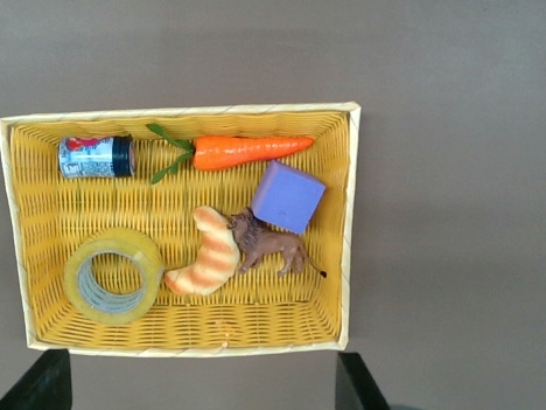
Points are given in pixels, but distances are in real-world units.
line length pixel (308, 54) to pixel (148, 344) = 39.8 centimetres.
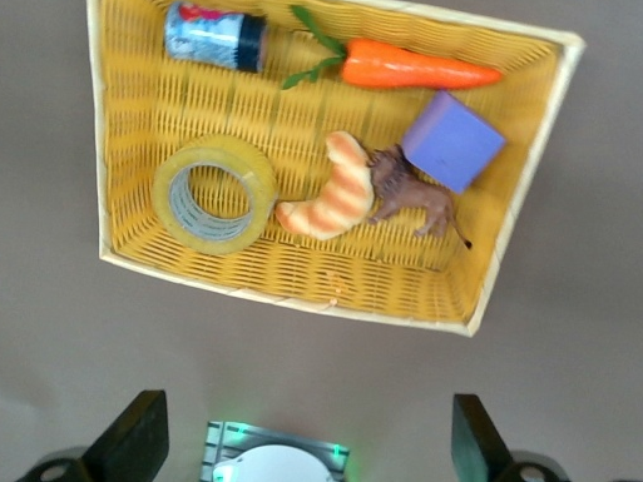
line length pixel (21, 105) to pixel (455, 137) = 42.7 centimetres.
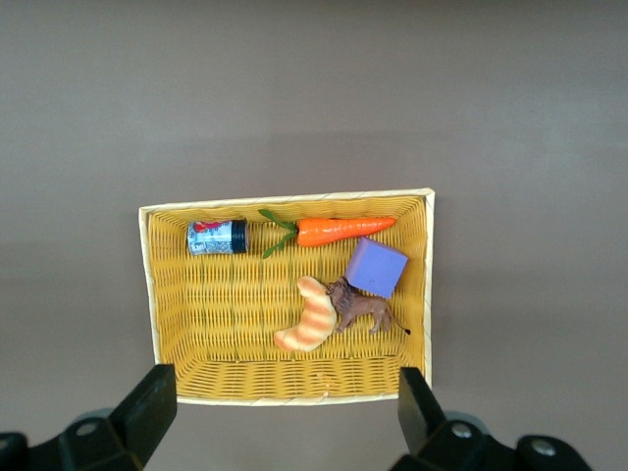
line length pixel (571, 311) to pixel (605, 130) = 26.9 centimetres.
